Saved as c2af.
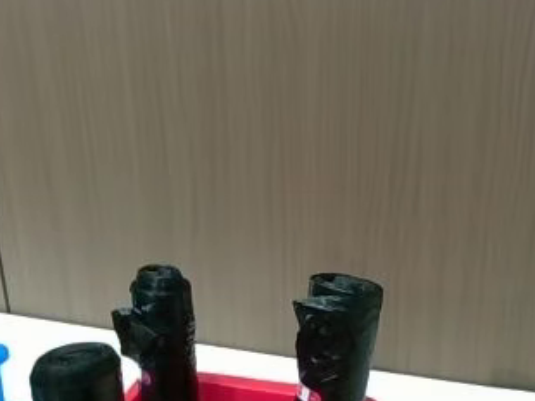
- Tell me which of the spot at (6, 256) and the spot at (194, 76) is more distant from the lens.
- Comparing how far the spot at (6, 256) and the spot at (194, 76) are from the camera, the farther is the spot at (6, 256).
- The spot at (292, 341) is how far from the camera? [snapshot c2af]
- The camera is separated from the spot at (292, 341) by 65.1 cm.
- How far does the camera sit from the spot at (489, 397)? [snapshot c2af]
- The z-distance from the camera to the spot at (489, 397) is 58.2 cm.
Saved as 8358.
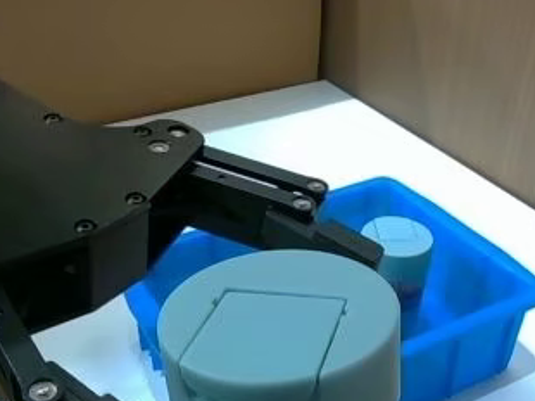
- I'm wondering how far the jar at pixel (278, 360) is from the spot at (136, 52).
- The spot at (136, 52) and the jar at pixel (278, 360) are 72.6 cm apart.
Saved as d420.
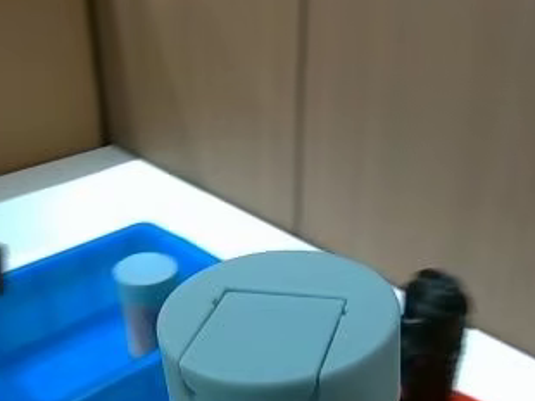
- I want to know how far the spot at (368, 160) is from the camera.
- The spot at (368, 160) lies at roughly 64.9 cm from the camera.
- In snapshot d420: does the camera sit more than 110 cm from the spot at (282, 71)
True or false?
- false
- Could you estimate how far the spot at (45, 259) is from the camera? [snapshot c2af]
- The spot at (45, 259) sits 72.0 cm from the camera.
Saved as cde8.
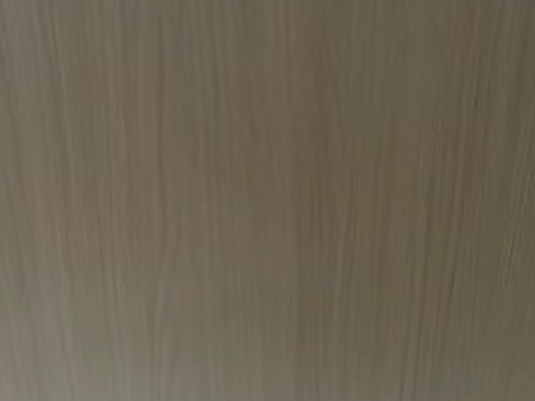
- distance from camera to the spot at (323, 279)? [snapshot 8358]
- The spot at (323, 279) lies at roughly 13.6 cm from the camera.
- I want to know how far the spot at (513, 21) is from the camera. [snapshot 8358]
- The spot at (513, 21) lies at roughly 63.1 cm from the camera.
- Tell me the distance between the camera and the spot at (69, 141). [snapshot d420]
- The spot at (69, 141) appears at a camera distance of 95.8 cm.
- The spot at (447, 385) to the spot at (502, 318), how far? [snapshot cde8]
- The distance from the spot at (447, 385) to the spot at (502, 318) is 6.1 cm.
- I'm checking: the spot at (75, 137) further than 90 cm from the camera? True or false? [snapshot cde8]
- false
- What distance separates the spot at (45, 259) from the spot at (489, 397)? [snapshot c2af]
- The Euclidean distance from the spot at (45, 259) to the spot at (489, 397) measures 46.5 cm.
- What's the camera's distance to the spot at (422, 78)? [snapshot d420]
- The spot at (422, 78) sits 57.9 cm from the camera.
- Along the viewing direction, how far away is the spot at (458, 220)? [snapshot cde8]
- Seen from the camera, the spot at (458, 220) lies at a depth of 40.7 cm.
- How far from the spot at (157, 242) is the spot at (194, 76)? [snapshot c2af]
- The estimated distance from the spot at (157, 242) to the spot at (194, 76) is 16.7 cm.
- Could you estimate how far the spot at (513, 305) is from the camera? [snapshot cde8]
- The distance from the camera to the spot at (513, 305) is 42.9 cm.
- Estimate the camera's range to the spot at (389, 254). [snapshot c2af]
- The spot at (389, 254) has a depth from the camera of 59.6 cm.
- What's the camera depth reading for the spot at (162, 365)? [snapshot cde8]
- The distance between the lens and the spot at (162, 365) is 44.8 cm.
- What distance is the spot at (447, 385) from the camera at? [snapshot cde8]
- From the lens, the spot at (447, 385) is about 45.4 cm away.
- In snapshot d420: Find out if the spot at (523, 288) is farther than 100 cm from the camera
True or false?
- false
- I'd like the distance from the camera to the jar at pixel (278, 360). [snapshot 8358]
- The image puts the jar at pixel (278, 360) at a depth of 11.4 cm.
